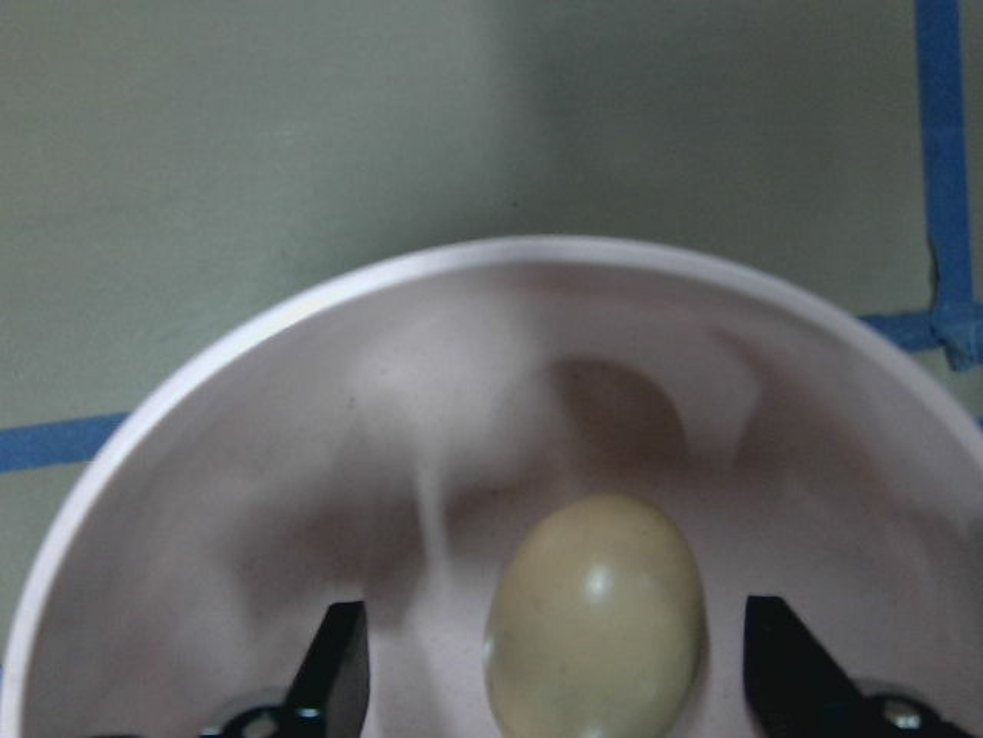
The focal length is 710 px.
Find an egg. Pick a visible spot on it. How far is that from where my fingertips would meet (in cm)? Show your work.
Where the fingertips would meet: at (550, 627), depth: about 16.0 cm
Egg: at (595, 629), depth: about 13.0 cm
Forward = object depth - fingertip depth = 13.0 - 16.0 = -3.0 cm
Right of the fingertips: about 0.6 cm
Down from the fingertips: about -1.0 cm
Distance = sqrt(forward^2 + right^2 + down^2) = sqrt((-3.0)^2 + 0.6^2 + (-1.0)^2) = 3.2 cm
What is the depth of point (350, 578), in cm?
15.7
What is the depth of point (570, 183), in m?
0.16
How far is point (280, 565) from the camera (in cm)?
14.7
